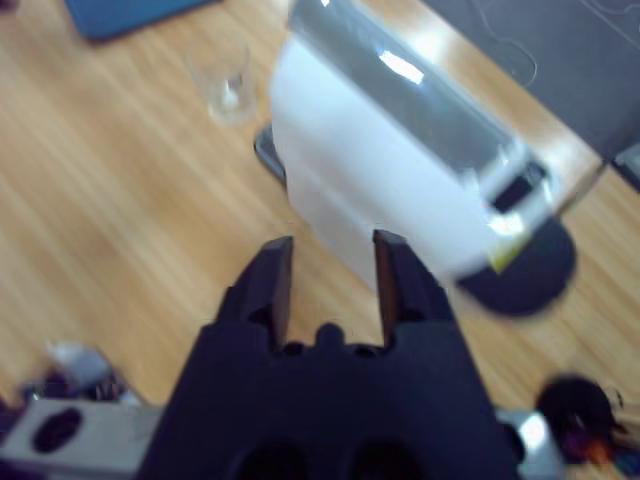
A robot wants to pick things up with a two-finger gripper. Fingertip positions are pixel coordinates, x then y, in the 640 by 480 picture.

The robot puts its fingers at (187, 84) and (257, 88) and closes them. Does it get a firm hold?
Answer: Yes

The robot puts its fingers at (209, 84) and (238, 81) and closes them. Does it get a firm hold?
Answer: No

